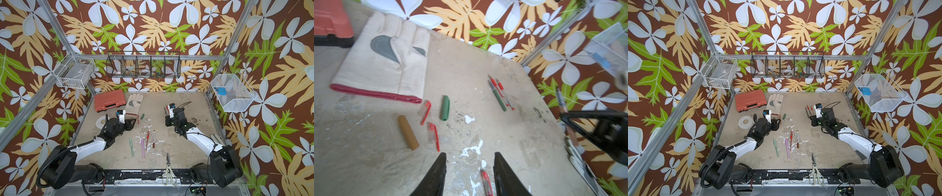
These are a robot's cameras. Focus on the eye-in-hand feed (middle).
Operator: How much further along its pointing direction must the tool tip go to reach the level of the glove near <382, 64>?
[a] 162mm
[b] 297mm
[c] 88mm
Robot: a
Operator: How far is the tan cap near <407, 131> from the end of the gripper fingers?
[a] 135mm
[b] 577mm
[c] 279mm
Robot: a
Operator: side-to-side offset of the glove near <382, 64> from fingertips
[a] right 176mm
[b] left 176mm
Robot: b
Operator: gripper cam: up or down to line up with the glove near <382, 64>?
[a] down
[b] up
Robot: b
